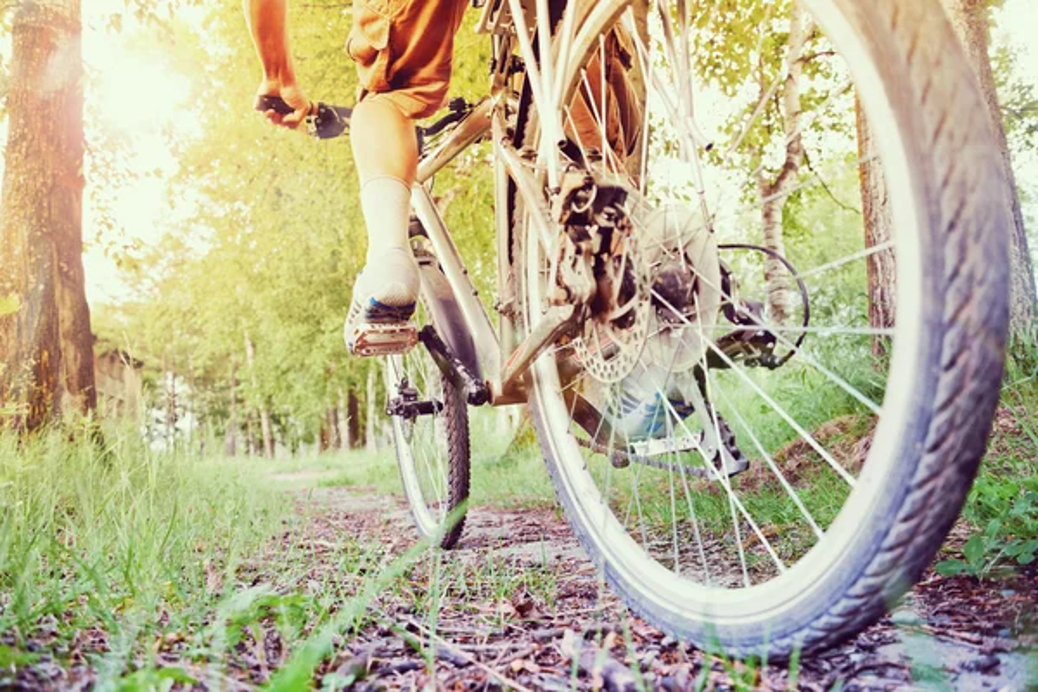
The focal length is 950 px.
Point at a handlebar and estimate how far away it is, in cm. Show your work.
Location: (341, 116)
Edges: (253, 108), (461, 120)
Apparent size = √((461 - 253)² + (120 - 108)²) = 208 px
Actual size ≈ 42.3 cm
Depth = focal length · actual size / apparent size = 950 · 42.3 / 208 = 193.2 cm
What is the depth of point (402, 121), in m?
1.646
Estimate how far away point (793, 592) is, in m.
1.081
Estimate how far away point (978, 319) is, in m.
0.967
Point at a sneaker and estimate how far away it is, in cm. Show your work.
Location: (384, 305)
Edges: (369, 355), (400, 248)
Apparent size = √((400 - 369)² + (355 - 248)²) = 111 px
Actual size ≈ 18.5 cm
Depth = focal length · actual size / apparent size = 950 · 18.5 / 111 = 158.3 cm
